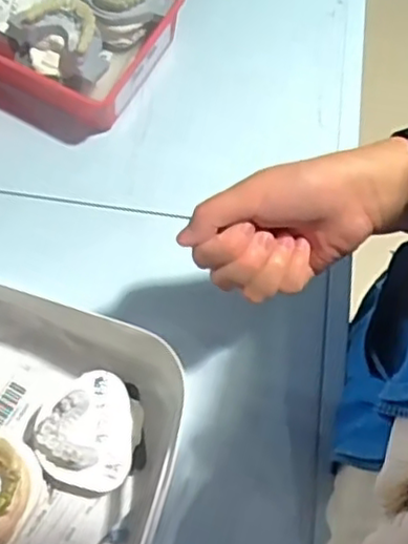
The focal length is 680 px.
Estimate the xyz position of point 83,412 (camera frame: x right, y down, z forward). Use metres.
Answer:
(-0.089, 0.101, 0.514)

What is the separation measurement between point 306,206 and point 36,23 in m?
0.336

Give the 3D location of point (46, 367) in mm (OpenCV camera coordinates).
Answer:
(-124, 73, 547)

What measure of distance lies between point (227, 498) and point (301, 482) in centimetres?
5.9

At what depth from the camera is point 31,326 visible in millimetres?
533

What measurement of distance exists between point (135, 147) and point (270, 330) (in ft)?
0.715

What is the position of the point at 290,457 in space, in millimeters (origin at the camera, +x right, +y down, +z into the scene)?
(67, 142, 556)

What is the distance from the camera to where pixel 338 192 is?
393mm

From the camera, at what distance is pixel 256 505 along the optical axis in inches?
21.33

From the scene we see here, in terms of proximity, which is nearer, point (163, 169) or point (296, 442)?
point (296, 442)

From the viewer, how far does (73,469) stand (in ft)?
1.640

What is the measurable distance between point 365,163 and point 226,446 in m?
0.265

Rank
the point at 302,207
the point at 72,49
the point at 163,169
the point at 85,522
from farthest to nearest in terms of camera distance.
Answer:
the point at 163,169
the point at 72,49
the point at 85,522
the point at 302,207

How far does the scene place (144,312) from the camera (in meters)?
0.580

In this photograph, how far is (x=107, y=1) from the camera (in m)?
0.597

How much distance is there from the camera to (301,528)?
0.539 meters

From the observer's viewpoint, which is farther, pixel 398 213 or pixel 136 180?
pixel 136 180

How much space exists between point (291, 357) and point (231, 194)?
0.722 feet

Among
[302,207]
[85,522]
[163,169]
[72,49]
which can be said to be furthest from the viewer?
[163,169]

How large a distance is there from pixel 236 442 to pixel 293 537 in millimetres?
77

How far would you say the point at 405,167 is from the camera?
400 millimetres

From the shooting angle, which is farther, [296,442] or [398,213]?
[296,442]

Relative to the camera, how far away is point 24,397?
1.791ft
